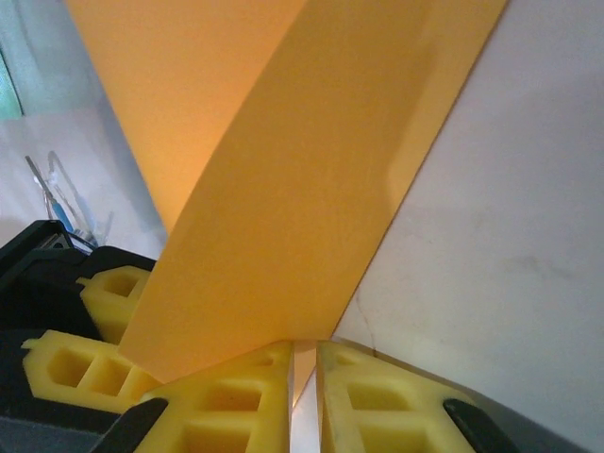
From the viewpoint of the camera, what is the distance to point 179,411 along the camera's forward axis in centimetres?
6.0

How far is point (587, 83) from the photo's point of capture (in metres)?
0.039

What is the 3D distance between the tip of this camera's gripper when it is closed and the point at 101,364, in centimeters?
5.8

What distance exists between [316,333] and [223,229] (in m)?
0.037

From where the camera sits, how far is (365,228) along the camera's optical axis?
69 mm

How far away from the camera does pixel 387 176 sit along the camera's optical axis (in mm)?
62

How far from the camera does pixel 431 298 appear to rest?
0.067 metres

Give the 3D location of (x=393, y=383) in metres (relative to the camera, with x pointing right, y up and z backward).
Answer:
(0.018, -0.030, -0.071)

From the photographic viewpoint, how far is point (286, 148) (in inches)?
2.41

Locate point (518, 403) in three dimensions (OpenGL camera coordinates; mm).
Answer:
(36, -29, -60)

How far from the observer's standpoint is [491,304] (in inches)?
2.27

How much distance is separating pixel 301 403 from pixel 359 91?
0.352 ft

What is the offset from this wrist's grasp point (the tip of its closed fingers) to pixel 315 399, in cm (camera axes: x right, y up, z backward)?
(0.4, -2.1, -2.2)

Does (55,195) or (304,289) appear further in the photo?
(55,195)

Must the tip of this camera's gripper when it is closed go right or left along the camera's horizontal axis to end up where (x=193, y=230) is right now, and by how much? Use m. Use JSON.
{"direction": "left", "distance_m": 0.021}

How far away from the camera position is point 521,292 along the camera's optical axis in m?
0.053

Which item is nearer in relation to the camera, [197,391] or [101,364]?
[197,391]

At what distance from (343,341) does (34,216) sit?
0.685 meters

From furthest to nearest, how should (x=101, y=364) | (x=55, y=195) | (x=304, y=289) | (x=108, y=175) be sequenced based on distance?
(x=55, y=195) > (x=108, y=175) > (x=101, y=364) > (x=304, y=289)

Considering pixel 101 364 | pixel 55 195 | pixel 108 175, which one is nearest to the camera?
pixel 101 364

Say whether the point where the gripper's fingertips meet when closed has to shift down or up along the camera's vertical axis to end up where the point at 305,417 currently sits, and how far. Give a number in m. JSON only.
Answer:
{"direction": "down", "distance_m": 0.032}

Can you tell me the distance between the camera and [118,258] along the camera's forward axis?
0.140 meters

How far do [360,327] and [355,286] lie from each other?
0.043 feet

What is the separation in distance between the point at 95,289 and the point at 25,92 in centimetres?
40.9

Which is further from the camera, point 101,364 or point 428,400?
point 101,364

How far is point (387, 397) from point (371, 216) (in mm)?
36

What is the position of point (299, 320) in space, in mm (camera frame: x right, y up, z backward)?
(0, -21, -84)
